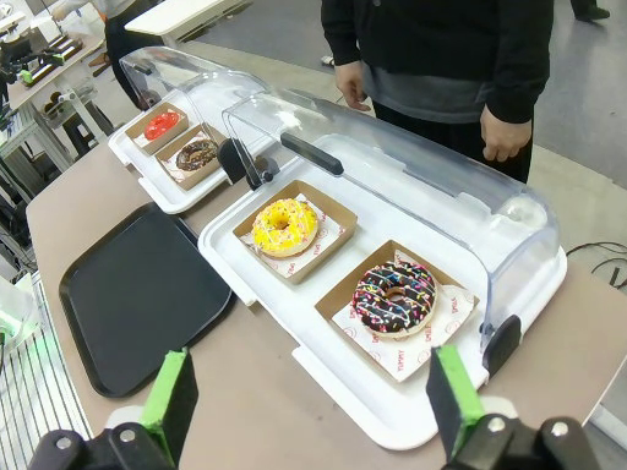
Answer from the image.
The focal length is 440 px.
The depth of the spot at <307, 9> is 341.1 cm.
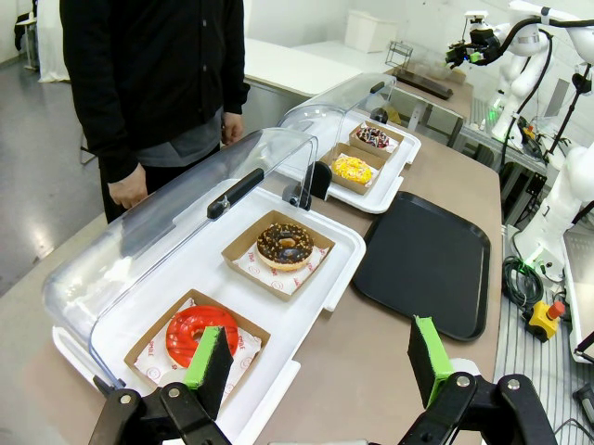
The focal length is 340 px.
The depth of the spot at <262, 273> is 51.7 cm.
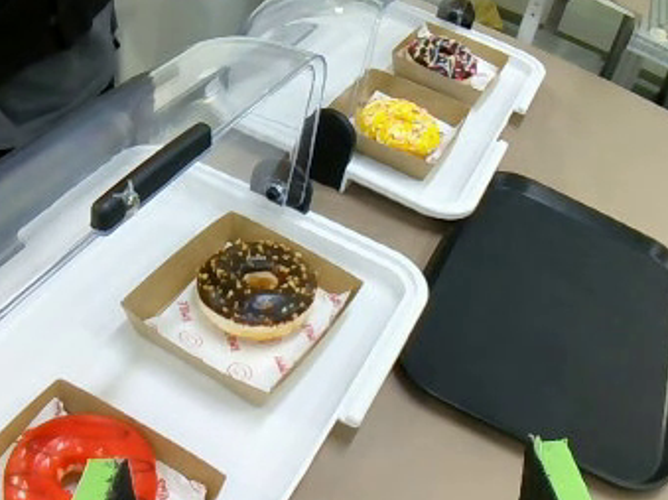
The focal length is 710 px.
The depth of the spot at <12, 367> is 46.2 cm.
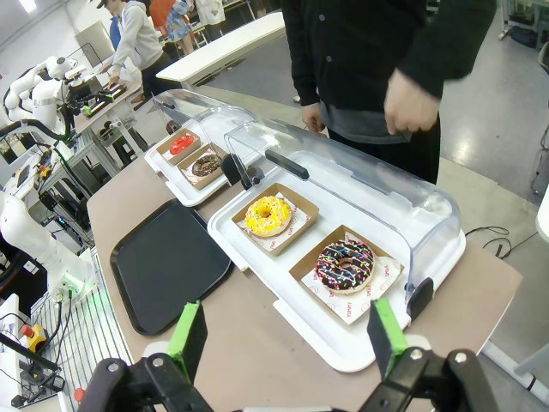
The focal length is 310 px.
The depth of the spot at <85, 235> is 213.0 cm.
